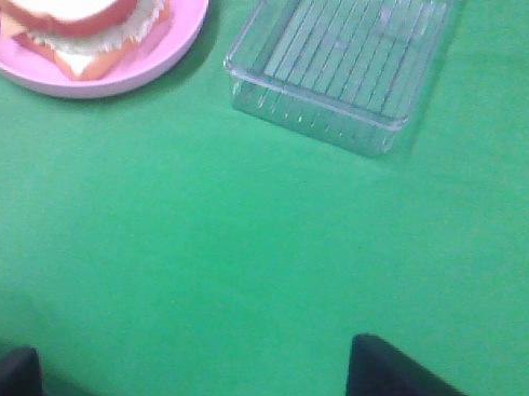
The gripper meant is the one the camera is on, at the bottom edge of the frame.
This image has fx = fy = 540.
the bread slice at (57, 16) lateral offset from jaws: 86 millimeters to the left
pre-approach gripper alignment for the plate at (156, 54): 17 millimeters to the left, 56 millimeters up
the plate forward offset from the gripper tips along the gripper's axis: 368 millimeters
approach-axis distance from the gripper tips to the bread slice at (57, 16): 327 millimeters
